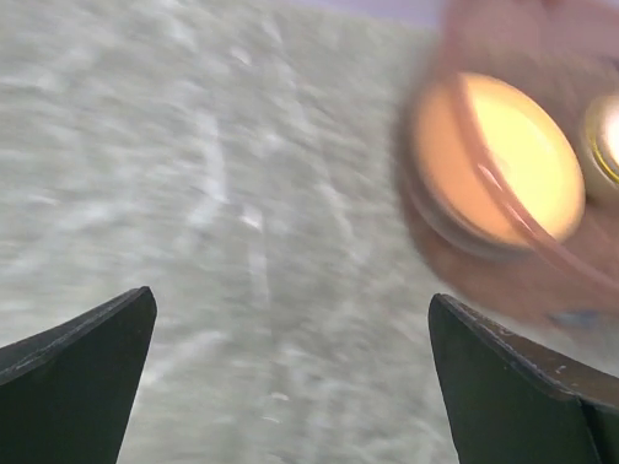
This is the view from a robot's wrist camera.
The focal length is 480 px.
(1) Out of pixel (509,59) and pixel (322,262), which one is the farther away?
Solution: pixel (509,59)
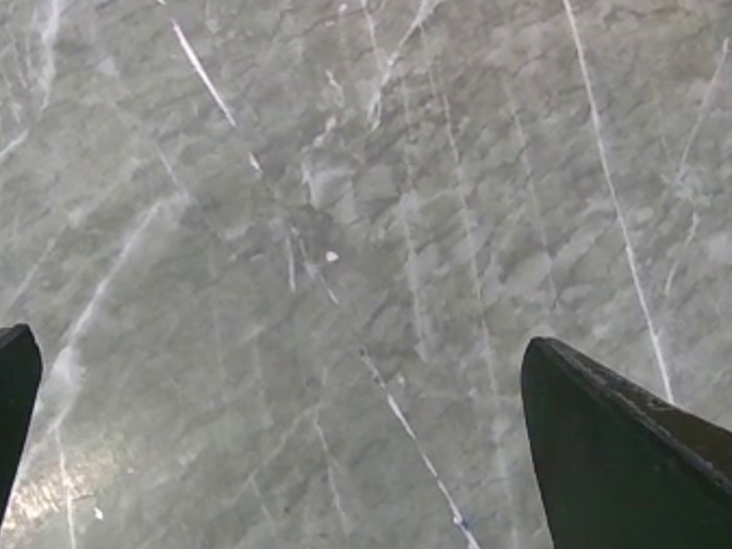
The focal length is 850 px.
(2) Out of pixel (405,487) and pixel (524,42), which one is the farther away?
Solution: pixel (524,42)
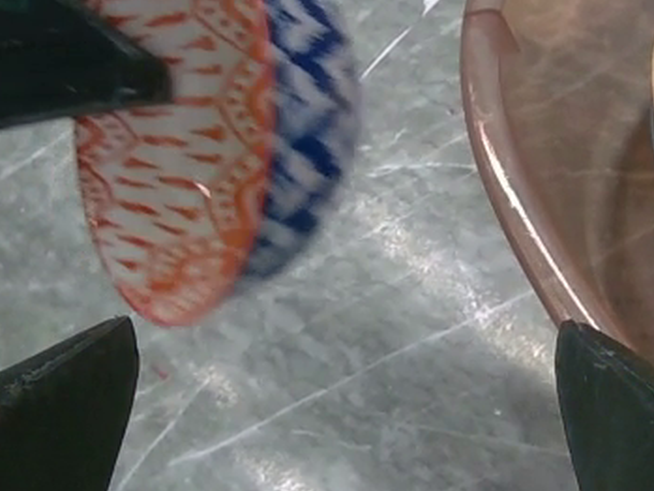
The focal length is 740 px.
(3) Out of pixel (259,8) and pixel (407,490), which one is the farther away?
Solution: pixel (407,490)
